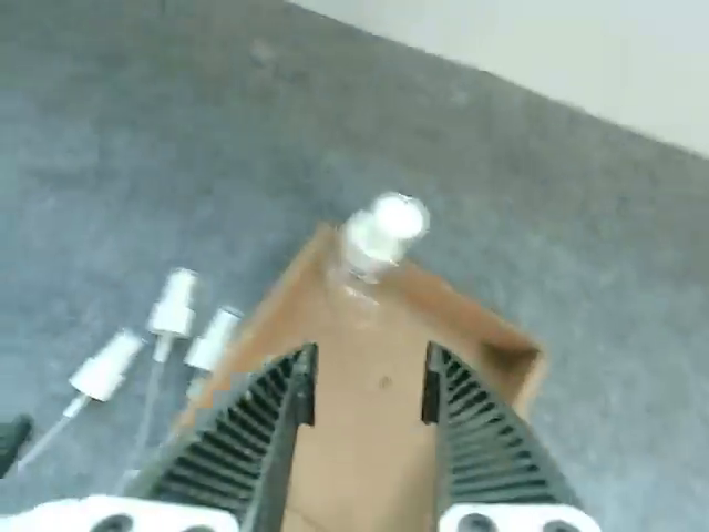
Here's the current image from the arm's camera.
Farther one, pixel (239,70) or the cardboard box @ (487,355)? pixel (239,70)
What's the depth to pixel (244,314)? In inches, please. 12.7
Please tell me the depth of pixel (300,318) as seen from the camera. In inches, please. 12.6
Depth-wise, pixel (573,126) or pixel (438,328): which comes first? pixel (438,328)
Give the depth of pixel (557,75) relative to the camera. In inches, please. 14.3
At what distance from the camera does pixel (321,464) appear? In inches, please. 11.6
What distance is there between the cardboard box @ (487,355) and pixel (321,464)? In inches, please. 4.8
